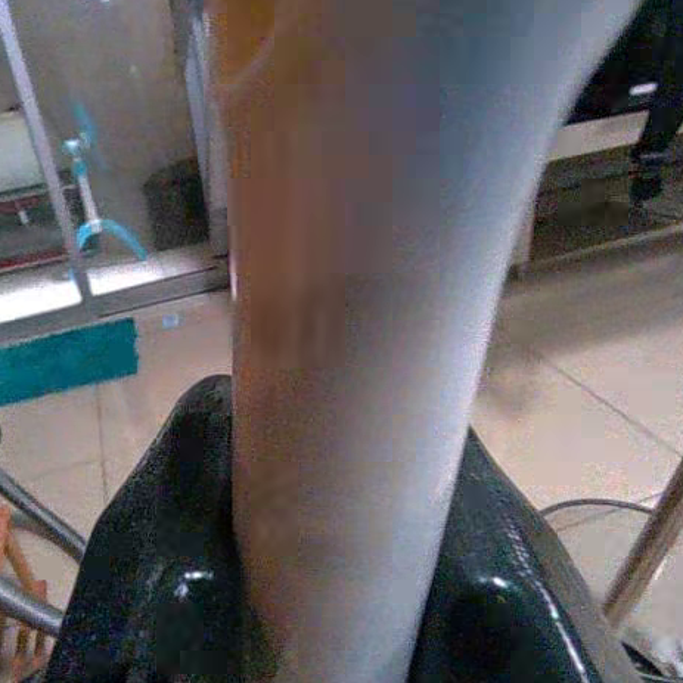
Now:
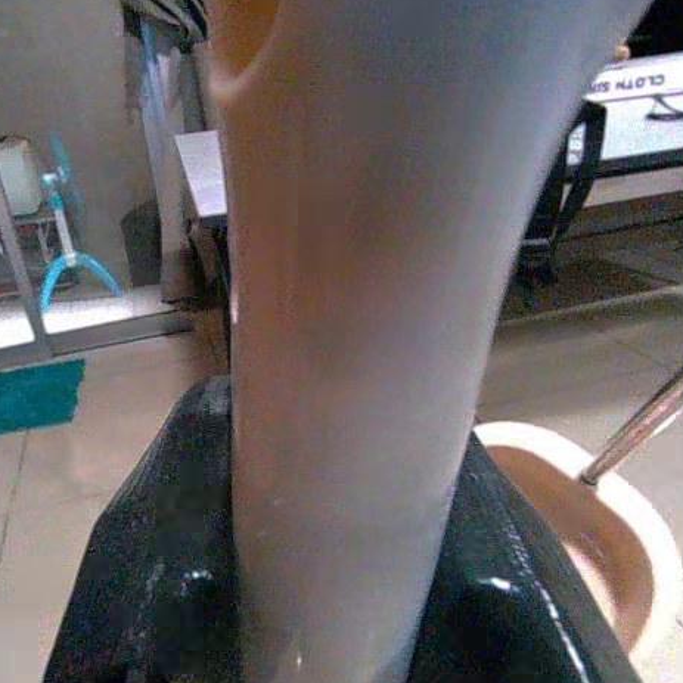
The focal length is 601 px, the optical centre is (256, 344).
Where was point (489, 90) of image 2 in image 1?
on the gripper
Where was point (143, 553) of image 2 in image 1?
on the gripper
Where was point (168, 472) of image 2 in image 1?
on the gripper
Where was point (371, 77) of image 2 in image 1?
on the gripper
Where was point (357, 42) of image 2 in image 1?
on the gripper
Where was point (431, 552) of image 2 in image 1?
on the gripper
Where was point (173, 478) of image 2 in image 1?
on the gripper
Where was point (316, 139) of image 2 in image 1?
on the gripper
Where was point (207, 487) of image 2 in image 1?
on the gripper
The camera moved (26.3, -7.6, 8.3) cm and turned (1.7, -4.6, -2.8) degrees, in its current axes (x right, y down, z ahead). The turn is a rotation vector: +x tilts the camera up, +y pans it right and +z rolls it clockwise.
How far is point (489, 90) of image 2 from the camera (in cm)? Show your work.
In image 1: it moves with the camera, so can't triangulate
Depth: about 4.7 cm
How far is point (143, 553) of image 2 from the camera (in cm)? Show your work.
In image 1: it moves with the camera, so can't triangulate
Depth: about 5.8 cm
